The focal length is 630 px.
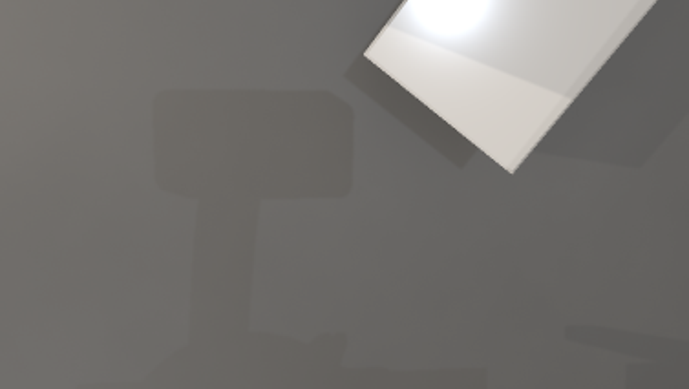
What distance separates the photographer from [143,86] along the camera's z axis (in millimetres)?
221

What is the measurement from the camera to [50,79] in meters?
0.22

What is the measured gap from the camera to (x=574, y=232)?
223 millimetres

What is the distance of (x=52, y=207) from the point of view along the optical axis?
23.2 centimetres
